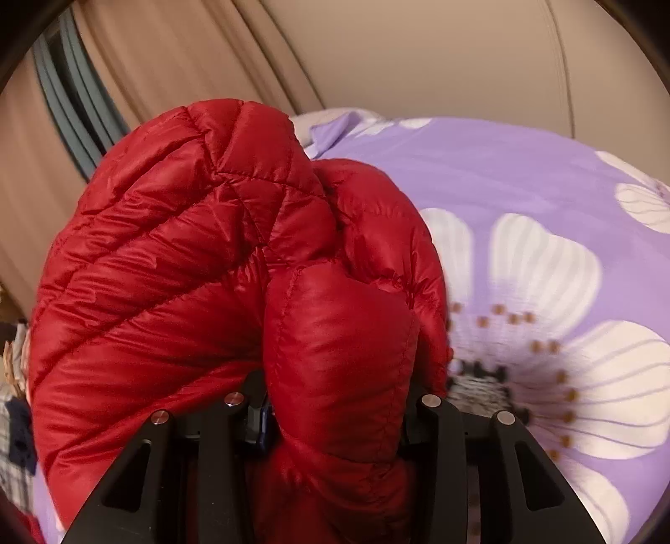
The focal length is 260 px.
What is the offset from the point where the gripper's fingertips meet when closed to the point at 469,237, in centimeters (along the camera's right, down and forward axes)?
(8.2, -7.0, 1.0)

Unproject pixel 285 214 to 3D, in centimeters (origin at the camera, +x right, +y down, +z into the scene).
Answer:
(-2.3, -3.7, 11.9)

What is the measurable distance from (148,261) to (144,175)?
0.049 m

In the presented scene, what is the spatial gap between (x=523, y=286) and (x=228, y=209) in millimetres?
146

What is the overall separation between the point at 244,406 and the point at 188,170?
0.106 m

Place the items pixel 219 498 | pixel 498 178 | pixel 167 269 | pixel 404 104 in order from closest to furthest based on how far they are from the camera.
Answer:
pixel 219 498
pixel 167 269
pixel 498 178
pixel 404 104

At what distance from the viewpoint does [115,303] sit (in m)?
0.084

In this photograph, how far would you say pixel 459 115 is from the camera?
646mm

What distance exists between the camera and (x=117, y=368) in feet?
0.261

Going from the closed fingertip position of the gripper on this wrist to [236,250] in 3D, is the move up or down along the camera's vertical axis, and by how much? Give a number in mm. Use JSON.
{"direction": "up", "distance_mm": 55}

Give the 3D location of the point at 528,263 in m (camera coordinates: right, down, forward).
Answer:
(0.103, -0.015, 0.107)

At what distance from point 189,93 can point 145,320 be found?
1.415 metres

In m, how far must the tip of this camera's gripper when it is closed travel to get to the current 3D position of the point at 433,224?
0.110

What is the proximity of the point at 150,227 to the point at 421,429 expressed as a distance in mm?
139

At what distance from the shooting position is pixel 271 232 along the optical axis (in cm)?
11.7

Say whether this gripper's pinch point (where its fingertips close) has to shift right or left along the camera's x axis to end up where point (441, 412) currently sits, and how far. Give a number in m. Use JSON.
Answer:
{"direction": "right", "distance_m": 0.034}

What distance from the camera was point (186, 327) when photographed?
9.6 centimetres

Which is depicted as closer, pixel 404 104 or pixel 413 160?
pixel 413 160

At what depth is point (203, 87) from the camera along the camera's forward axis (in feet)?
2.848

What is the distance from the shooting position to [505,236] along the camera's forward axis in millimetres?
125

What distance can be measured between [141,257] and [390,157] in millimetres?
279

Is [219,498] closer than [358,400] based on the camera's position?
Yes

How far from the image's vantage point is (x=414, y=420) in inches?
3.00

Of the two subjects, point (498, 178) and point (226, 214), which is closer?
point (226, 214)

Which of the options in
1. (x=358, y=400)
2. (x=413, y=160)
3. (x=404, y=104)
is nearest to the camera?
(x=358, y=400)

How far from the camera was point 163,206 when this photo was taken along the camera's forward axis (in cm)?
9.7

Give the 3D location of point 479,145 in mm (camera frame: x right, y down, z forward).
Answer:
(158, -158, 213)
